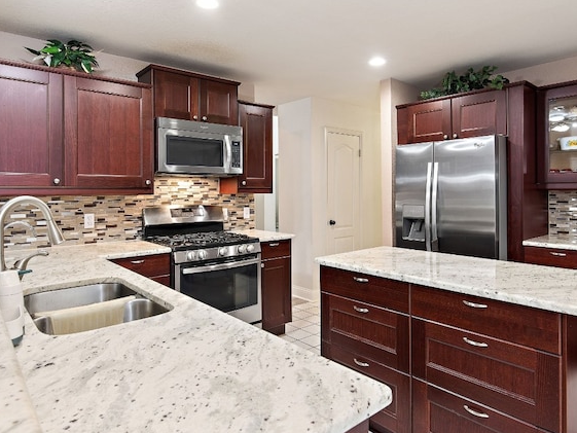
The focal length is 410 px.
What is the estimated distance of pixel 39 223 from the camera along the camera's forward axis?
3100mm

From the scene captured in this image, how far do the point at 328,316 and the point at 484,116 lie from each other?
8.06ft

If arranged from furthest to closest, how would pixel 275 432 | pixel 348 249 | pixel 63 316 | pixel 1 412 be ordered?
pixel 348 249, pixel 63 316, pixel 275 432, pixel 1 412

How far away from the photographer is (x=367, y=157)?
5.67 m

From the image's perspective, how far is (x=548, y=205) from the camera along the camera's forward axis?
386 cm

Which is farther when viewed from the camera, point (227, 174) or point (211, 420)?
point (227, 174)

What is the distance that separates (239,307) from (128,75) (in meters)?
2.22

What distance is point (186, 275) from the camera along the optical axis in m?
3.16

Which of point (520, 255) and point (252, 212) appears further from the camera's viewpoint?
point (252, 212)

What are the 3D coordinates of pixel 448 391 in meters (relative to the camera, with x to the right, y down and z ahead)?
(0.72, 0.78, 1.82)

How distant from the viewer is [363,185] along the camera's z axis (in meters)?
5.60

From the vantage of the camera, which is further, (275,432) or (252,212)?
(252,212)

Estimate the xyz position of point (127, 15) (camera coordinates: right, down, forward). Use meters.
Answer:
(-1.07, -1.33, 2.73)

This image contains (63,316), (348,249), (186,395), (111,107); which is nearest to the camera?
(186,395)

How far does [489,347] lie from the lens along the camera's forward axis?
170cm

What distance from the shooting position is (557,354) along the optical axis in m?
1.50

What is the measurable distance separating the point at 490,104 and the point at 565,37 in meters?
0.71

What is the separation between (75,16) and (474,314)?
297cm

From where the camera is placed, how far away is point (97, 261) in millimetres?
2380

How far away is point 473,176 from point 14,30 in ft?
12.2

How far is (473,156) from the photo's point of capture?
11.5ft

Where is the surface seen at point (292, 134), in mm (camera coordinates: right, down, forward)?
(53, -1057, 5267)

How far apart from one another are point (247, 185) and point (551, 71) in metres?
3.03
